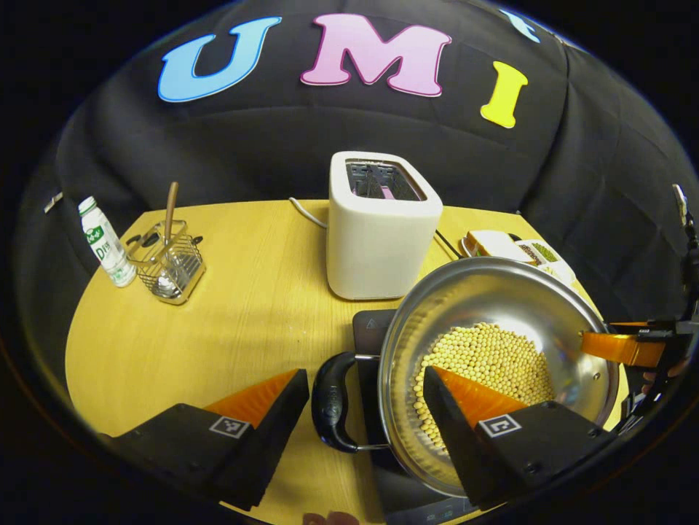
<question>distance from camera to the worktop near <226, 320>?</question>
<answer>~28.3 centimetres</answer>
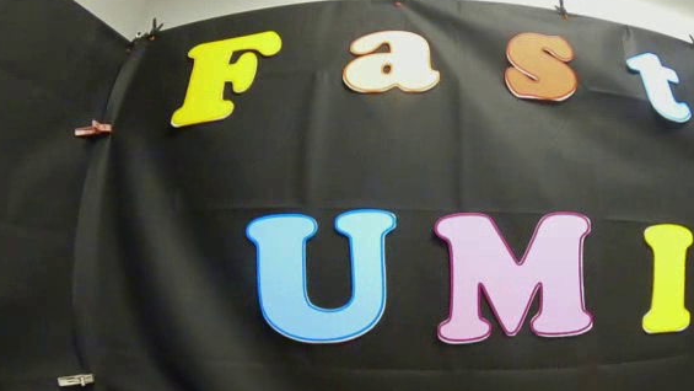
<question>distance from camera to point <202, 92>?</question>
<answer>~102.4 centimetres</answer>
